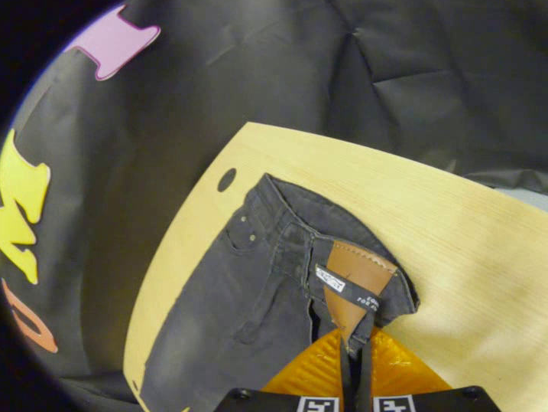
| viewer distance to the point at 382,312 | 12.7 cm |
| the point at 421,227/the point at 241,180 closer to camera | the point at 421,227 |
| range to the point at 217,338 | 25.3 cm |
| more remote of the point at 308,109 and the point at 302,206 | the point at 308,109 |
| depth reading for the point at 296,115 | 50.6 cm |
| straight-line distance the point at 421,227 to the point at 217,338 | 26.3 cm |
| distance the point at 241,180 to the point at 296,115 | 23.0 cm |
